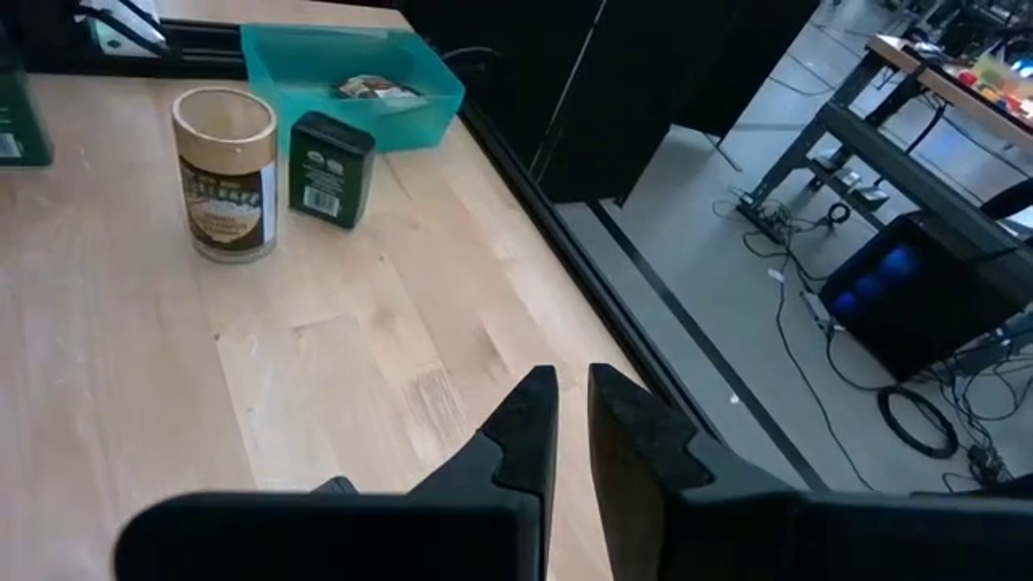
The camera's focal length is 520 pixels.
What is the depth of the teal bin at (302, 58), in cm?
48.3
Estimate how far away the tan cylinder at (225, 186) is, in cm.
35.5
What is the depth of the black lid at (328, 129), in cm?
37.5
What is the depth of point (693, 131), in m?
2.894
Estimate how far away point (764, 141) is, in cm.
312.2
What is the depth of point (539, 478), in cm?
6.2
